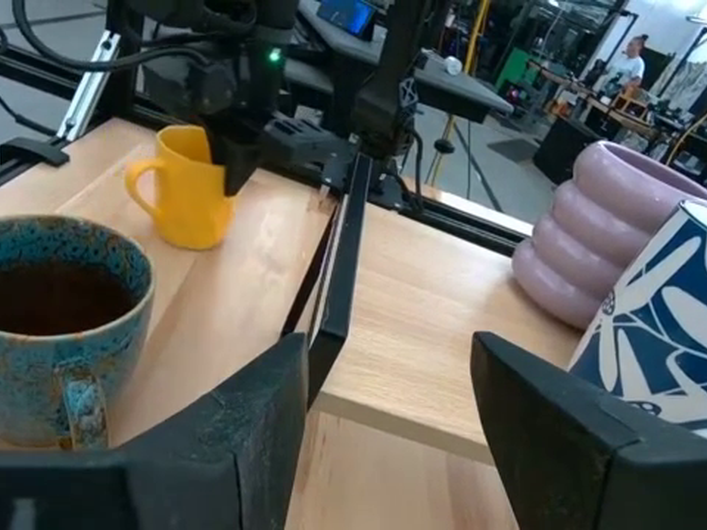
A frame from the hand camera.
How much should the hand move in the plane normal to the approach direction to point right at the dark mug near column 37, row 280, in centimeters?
left by 19.4 cm; down by 5.0 cm
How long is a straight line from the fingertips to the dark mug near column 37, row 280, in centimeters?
25.8 cm
